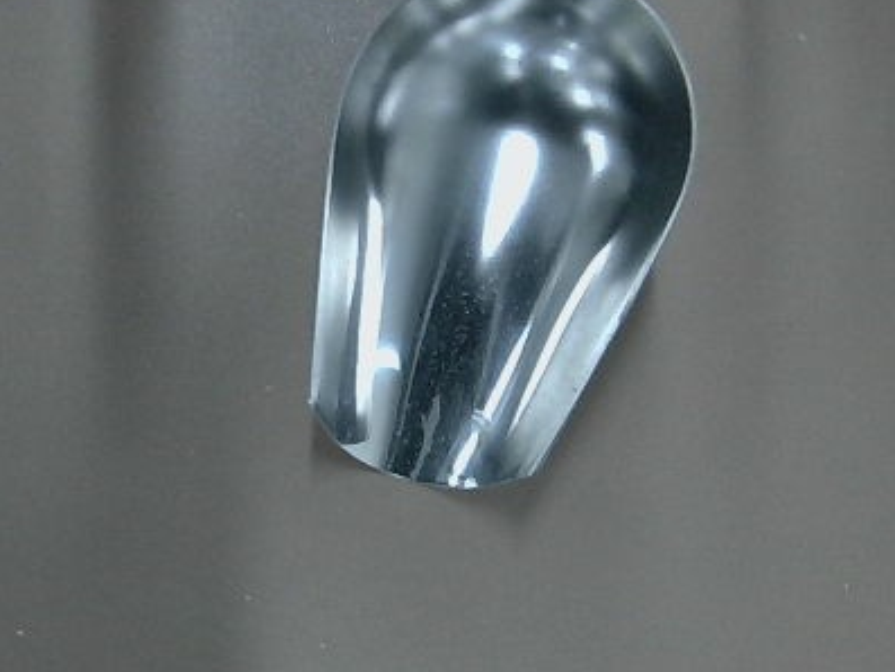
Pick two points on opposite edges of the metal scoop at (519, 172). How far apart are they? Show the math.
Real size ~ 9.6 cm
Edges: (332, 146), (681, 196)
Size in pixels = sqrt((681 - 332)**2 + (196 - 146)**2) = 353 px
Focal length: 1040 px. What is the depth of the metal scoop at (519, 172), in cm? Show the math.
Distance = focal length * real size / size in pixels = 1040 * 9.6 / 353 = 28.3 cm
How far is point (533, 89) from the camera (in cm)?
29.2
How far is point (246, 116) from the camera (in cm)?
32.6
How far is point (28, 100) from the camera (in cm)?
32.7
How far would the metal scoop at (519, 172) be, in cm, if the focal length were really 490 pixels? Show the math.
Distance = focal length * real size / size in pixels = 490 * 9.6 / 353 = 13.3 cm
